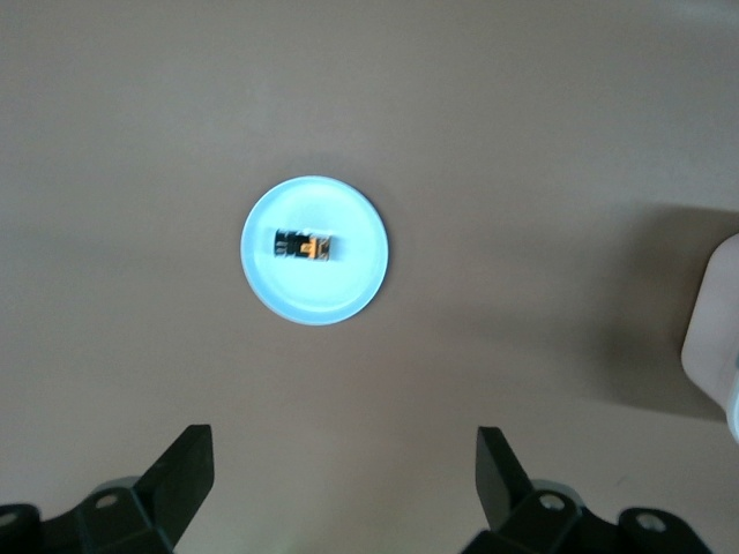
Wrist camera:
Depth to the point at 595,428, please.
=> 58.2 cm.
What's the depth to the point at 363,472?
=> 63.2 cm.
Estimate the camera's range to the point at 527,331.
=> 56.5 cm.
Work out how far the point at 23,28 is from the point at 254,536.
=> 75.5 cm.
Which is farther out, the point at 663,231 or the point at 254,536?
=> The point at 254,536.
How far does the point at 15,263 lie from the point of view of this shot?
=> 62.1 cm.
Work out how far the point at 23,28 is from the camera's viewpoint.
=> 55.1 cm.
